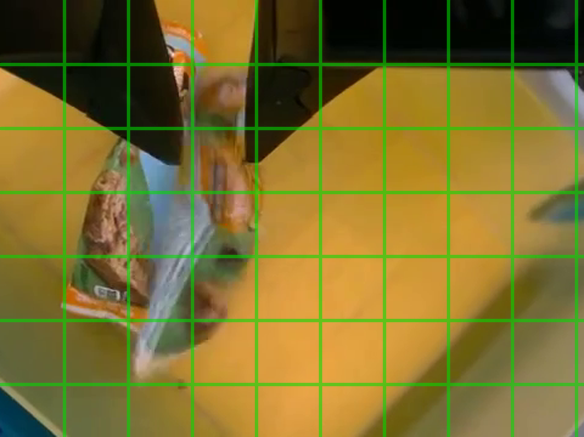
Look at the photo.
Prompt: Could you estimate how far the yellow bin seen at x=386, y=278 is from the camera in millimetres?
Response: 198 millimeters

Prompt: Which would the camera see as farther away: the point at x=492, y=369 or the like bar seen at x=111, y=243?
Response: The point at x=492, y=369

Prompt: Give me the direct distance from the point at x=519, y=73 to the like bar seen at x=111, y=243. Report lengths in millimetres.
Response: 155 millimeters

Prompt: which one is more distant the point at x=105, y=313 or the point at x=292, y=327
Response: The point at x=292, y=327

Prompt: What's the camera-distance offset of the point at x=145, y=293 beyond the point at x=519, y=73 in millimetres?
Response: 32 millimeters

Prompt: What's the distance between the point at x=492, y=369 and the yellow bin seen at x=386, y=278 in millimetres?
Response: 59 millimeters

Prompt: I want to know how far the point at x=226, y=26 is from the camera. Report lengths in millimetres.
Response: 179 millimeters

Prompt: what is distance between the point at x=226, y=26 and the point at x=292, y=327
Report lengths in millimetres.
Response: 147 millimeters

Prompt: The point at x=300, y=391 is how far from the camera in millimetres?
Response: 194 millimeters

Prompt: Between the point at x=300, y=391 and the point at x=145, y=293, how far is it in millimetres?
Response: 91 millimeters

